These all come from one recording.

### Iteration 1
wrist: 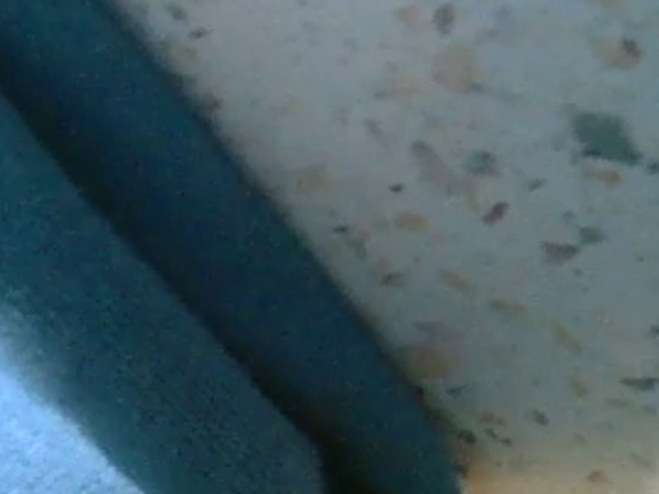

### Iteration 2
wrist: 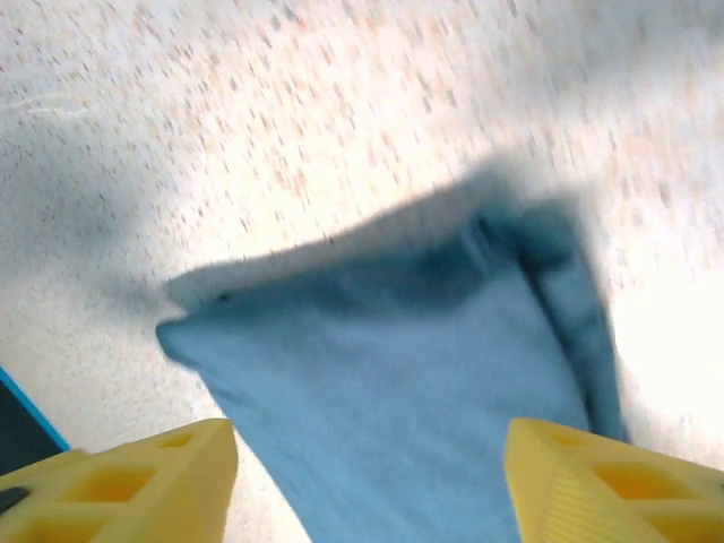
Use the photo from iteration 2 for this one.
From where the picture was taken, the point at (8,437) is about 60.4 centimeters away.

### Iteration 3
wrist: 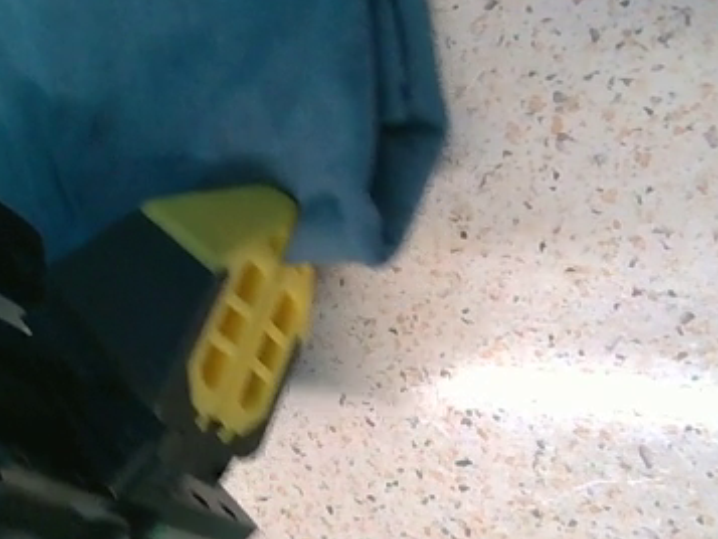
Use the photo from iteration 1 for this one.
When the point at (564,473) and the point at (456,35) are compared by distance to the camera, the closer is the point at (456,35).
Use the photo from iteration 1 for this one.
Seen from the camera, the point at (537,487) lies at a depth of 8.1 centimeters.
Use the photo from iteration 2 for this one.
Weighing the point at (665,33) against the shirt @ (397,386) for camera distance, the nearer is the point at (665,33).
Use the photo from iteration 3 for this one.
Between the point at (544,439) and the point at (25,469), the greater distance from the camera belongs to the point at (544,439).
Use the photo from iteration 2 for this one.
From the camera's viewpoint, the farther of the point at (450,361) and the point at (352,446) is the point at (352,446).
